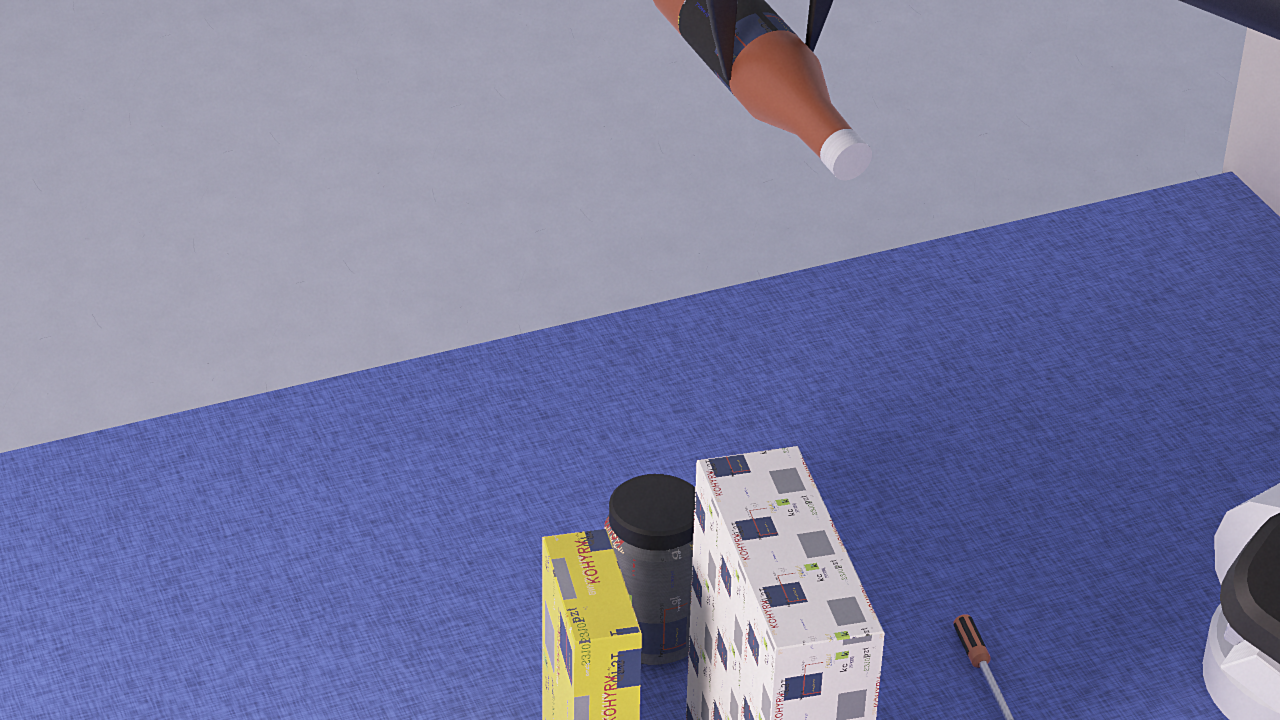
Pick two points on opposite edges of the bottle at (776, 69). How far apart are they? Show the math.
True size ≈ 6.0 cm
Edge pixels: (740, 102), (805, 44)
Size in pixels = √((805 − 740)² + (102 − 44)²) = 87 px
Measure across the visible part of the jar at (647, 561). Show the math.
True size ≈ 11.6 cm
Edge pixels: (643, 663), (651, 474)
Size in pixels = √((651 − 643)² + (663 − 474)²) = 189 px
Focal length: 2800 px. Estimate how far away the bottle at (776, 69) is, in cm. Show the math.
Distance = focal length × true size / size in pixels = 2800 × 6.0 / 87 = 193.1 cm
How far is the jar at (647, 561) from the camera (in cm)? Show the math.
Distance = focal length × true size / size in pixels = 2800 × 11.6 / 189 = 171.9 cm
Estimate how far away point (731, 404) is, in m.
1.909
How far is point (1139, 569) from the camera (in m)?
1.782
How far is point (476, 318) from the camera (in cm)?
341.3
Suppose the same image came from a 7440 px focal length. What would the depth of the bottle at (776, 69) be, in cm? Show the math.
Distance = focal length × true size / size in pixels = 7440 × 6.0 / 87 = 513.1 cm
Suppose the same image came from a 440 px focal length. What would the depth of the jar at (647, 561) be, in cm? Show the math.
Distance = focal length × true size / size in pixels = 440 × 11.6 / 189 = 27.0 cm
